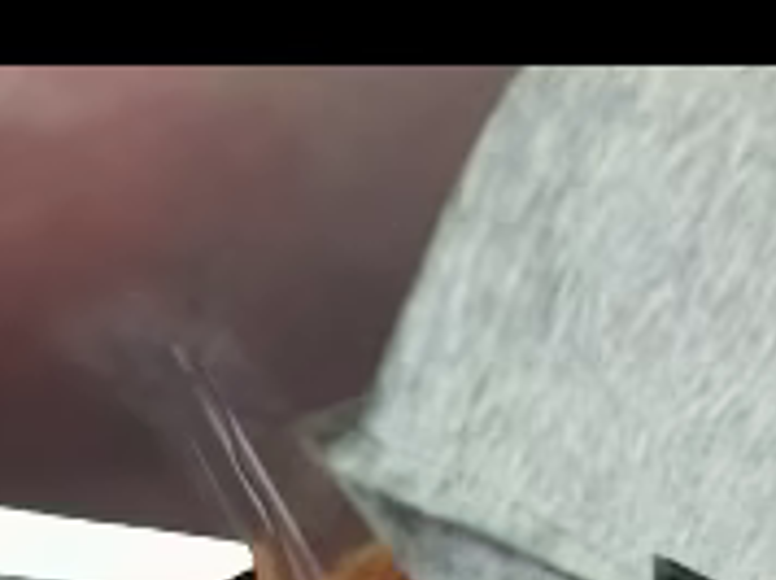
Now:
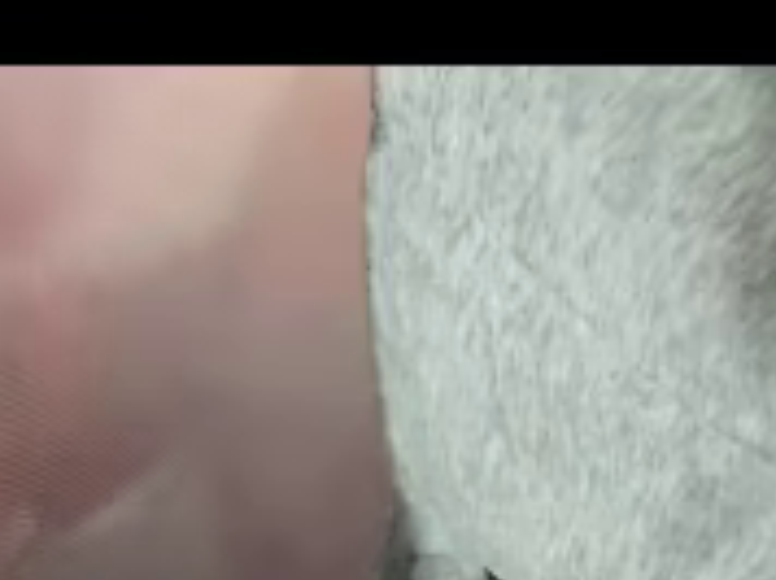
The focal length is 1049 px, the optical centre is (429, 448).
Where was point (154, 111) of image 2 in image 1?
out of view
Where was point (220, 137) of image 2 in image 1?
out of view
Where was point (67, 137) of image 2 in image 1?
out of view
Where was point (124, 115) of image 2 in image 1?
out of view
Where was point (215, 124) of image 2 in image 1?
out of view
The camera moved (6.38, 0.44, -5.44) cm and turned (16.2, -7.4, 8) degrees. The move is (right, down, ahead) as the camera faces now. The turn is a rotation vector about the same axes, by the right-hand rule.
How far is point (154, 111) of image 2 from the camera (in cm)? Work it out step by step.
In image 1: out of view, so can't triangulate
Depth by eye ≈ 18.7 cm
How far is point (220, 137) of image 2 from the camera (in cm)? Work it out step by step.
In image 1: out of view, so can't triangulate
Depth by eye ≈ 19.3 cm
